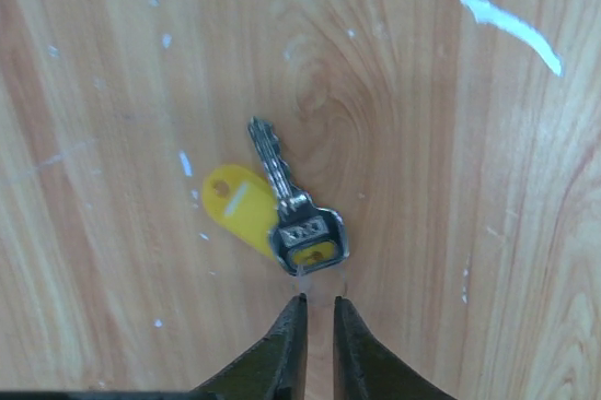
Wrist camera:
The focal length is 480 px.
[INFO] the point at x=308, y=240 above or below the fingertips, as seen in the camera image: Above.
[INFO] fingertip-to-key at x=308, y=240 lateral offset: Left 0.4cm.
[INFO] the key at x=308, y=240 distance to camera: 15.6cm.
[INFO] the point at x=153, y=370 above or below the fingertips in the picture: Below.
